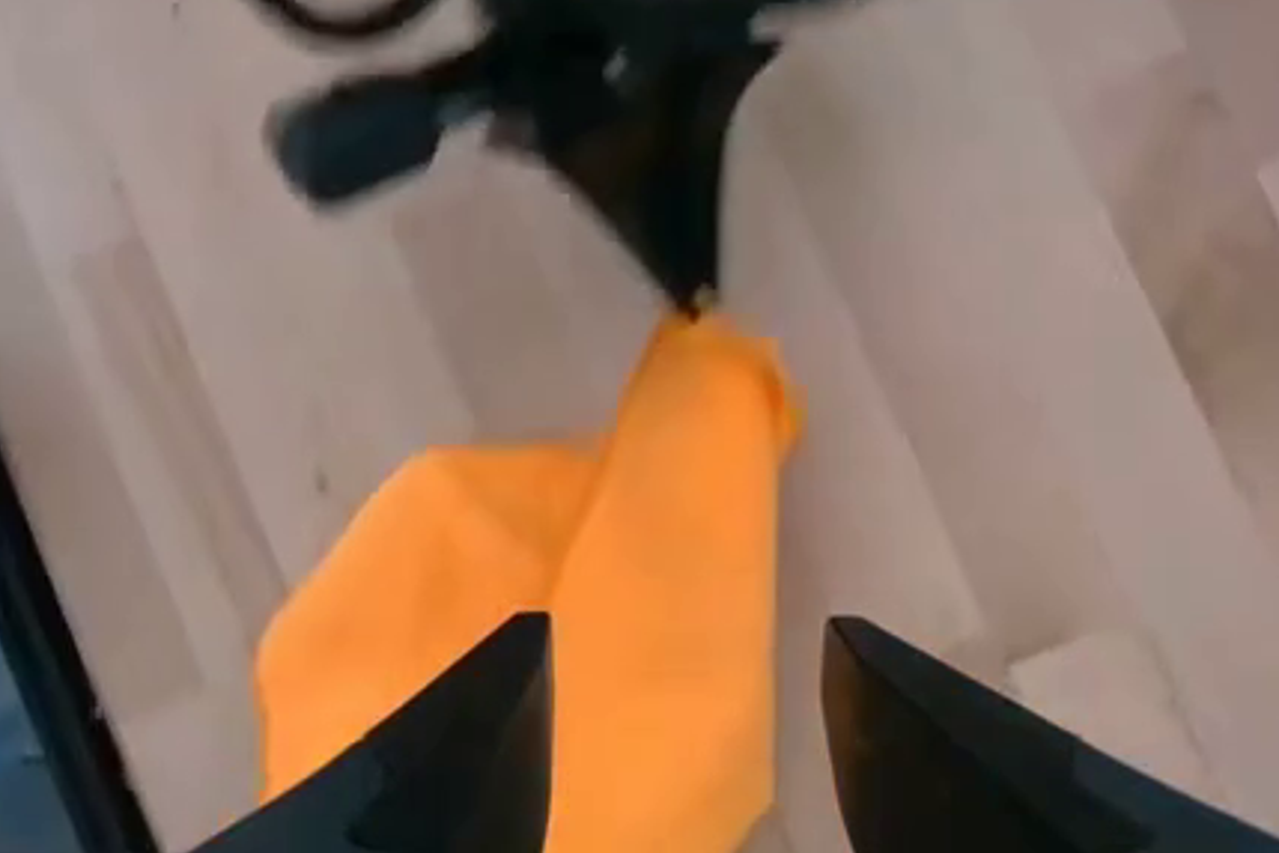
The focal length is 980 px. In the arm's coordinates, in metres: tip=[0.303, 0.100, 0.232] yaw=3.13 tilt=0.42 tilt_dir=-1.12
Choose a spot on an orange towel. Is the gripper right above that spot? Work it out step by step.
Orange towel: pixel (612, 532)
Where the gripper would land: (788, 553)
Gap right in the image ≈ -0.058 m
Gap up in the image ≈ 0.007 m
Image right, in the arm's axes = (cos(yaw), sin(yaw)) = (cos(3.13), sin(3.13)) = (-1.000, 0.012)
Image up, in the arm's axes = (-sin(yaw), cos(yaw)) = (-0.012, -1.000)
Move = gap right × image right + gap up × image up = -0.058 × (-1.000, 0.012) + 0.007 × (-0.012, -1.000) = (0.058, -0.008) m
New position = tip + move = (0.303, 0.100) + (0.058, -0.008) = (0.361, 0.092) m
Length of the move = √(0.058² + (-0.008)²) = 0.059 m
Lined up (within 0.02 m)? 0.059 ≥ 0.02, so no
